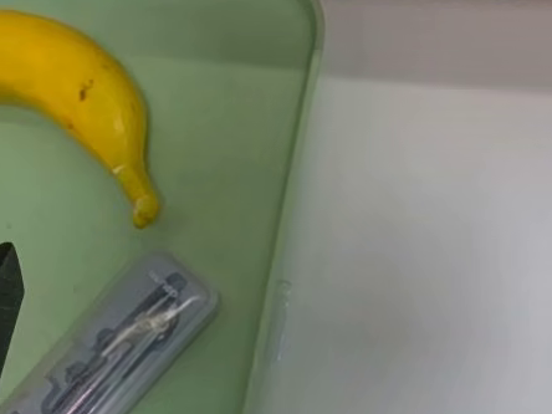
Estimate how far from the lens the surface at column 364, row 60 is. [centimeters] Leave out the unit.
33.4
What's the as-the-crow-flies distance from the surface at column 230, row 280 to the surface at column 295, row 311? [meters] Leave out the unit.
0.027
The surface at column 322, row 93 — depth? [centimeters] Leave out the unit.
33.2
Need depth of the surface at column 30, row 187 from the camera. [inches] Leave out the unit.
13.2
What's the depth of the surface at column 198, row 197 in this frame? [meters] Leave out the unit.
0.321
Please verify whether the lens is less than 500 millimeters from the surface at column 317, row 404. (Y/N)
Y
